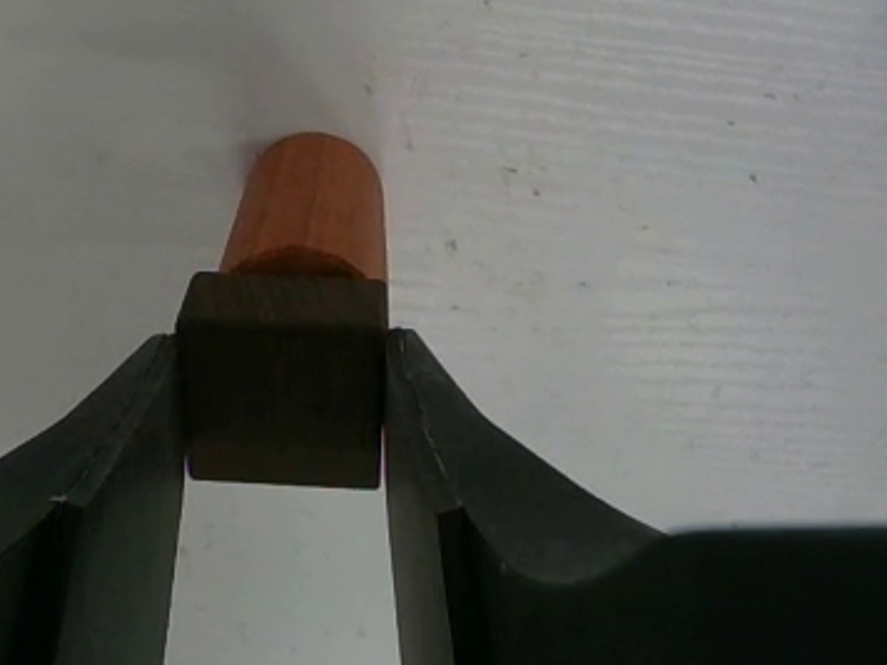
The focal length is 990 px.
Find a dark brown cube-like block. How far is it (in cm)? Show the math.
Position in the image: (280, 354)
Opposite edges: (275, 482), (283, 278)
Apparent span = √((283 - 275)² + (482 - 278)²) = 204 px
Physical span ≈ 3.1 cm
Depth = focal length · physical span / apparent span = 990 · 3.1 / 204 = 15.0 cm
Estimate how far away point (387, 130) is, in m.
0.202
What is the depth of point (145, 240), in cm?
21.3
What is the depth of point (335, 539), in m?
0.245
